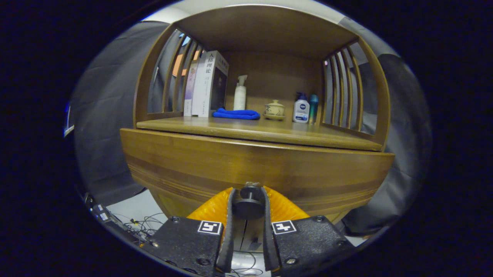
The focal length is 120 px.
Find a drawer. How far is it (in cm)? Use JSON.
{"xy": [239, 166], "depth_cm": 14.8}
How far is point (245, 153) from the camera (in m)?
0.145
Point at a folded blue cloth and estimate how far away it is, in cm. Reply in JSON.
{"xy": [237, 114], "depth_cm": 35.9}
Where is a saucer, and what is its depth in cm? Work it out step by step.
Pixel: (275, 118)
Edge pixels: (264, 116), (284, 118)
Size in pixels = sqrt((284 - 264)**2 + (118 - 116)**2) = 20 px
True size ~ 7.0 cm
Depth = focal length * true size / size in pixels = 120 * 7.0 / 20 = 42.0 cm
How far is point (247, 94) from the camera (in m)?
0.483
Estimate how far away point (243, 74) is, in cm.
46.5
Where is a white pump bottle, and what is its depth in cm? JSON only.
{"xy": [301, 108], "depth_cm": 43.7}
